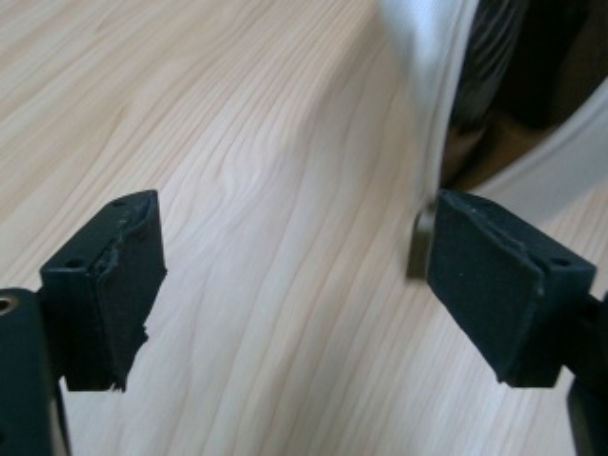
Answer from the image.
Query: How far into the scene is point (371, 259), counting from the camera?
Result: ~170 mm.
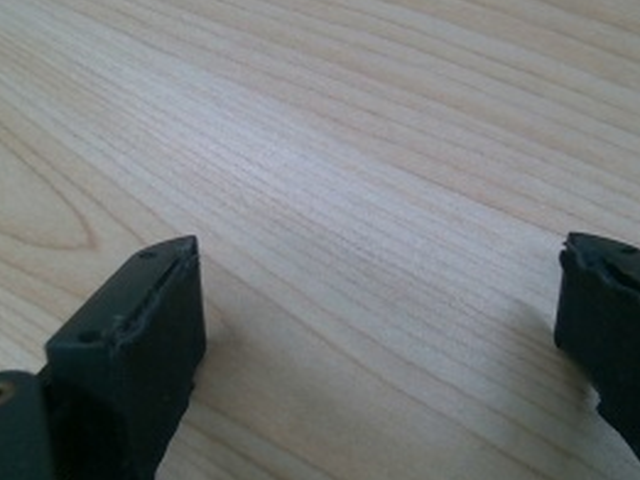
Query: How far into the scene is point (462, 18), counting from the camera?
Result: ~151 mm.
